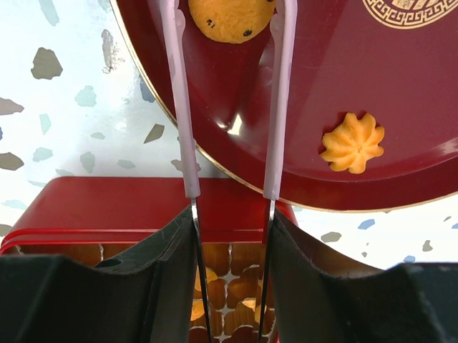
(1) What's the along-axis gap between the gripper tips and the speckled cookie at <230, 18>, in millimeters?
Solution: About 68mm.
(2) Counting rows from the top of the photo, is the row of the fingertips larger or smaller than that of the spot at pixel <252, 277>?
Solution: Smaller.
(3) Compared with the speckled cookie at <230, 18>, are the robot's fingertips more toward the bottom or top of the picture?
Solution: Bottom.
